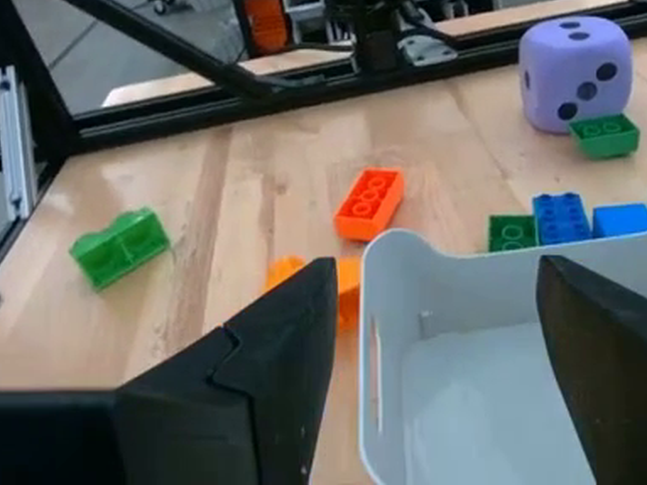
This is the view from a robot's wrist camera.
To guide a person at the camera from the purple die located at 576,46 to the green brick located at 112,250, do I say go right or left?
left
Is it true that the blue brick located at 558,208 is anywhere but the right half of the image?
no
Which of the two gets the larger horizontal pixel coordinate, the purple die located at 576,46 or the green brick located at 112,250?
the purple die
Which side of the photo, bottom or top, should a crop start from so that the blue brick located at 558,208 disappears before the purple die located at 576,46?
bottom
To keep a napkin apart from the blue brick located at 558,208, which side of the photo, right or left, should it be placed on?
left
